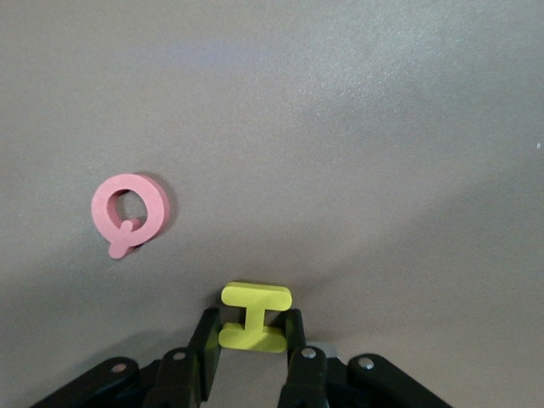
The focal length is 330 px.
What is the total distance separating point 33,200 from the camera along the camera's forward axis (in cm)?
15.4

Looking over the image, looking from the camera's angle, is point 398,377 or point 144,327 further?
point 144,327

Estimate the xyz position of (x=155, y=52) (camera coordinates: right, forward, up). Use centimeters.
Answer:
(-5.3, 14.6, 6.8)

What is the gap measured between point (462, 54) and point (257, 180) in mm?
107

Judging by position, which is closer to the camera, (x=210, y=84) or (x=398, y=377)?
(x=398, y=377)

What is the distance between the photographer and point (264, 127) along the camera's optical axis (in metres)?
0.148

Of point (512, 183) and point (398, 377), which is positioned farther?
point (512, 183)

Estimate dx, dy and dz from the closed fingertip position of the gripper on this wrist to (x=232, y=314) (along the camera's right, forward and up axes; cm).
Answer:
(-0.9, -0.7, 0.8)

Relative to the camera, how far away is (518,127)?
14.7 centimetres

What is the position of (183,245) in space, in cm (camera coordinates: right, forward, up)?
(-4.3, 15.5, -1.9)

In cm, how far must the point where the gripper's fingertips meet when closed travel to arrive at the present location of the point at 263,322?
1.3

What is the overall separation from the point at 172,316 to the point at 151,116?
0.095 meters

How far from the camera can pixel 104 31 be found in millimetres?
145

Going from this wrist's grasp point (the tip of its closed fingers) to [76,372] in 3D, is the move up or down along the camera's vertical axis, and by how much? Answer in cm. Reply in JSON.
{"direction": "down", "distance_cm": 2.4}

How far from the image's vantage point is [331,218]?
152 mm

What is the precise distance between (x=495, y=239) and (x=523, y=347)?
5.6cm

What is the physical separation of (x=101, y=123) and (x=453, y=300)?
0.604 ft

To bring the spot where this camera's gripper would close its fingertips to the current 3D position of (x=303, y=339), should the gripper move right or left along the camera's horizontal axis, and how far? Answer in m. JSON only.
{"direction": "right", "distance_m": 0.022}

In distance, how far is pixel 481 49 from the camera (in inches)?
5.65

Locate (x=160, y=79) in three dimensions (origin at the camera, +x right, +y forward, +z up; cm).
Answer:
(-5.1, 14.7, 5.7)

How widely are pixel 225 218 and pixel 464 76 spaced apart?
12.5cm

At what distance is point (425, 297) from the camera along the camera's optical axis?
15.5 centimetres

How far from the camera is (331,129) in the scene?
14.8 cm

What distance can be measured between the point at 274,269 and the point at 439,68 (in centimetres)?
11.7

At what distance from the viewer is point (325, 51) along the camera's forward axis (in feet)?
0.474
